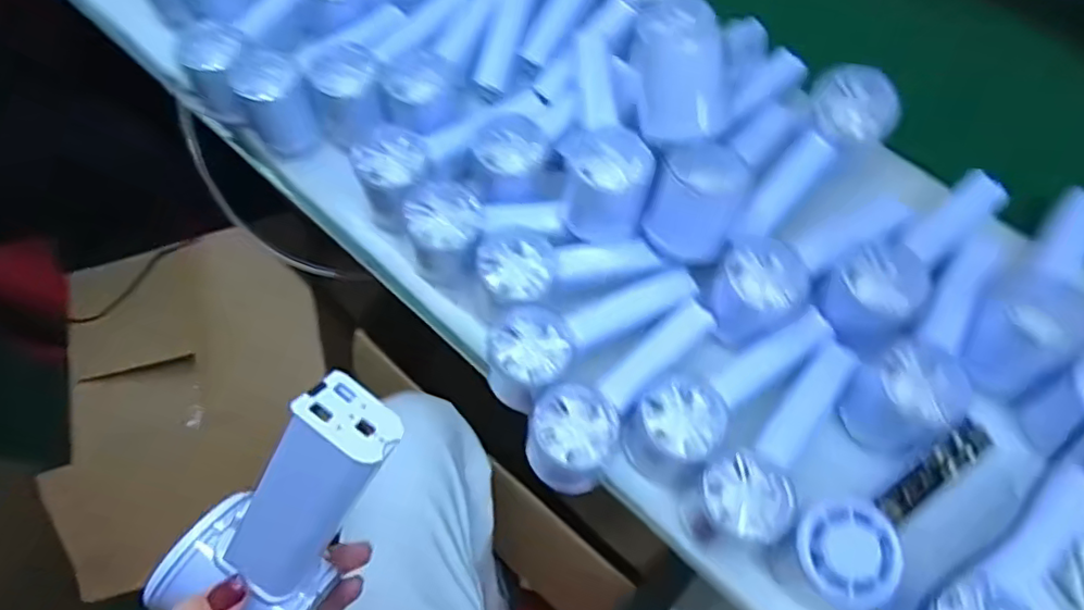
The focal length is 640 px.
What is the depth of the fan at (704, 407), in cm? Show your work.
Opposite edges: (645, 475), (814, 306)
True span ≈ 15.9 cm
Span in pixels = √((814 − 645)² + (475 − 306)²) = 239 px
Depth = focal length × true span ÷ span in pixels = 640 × 15.9 ÷ 239 = 42.6 cm
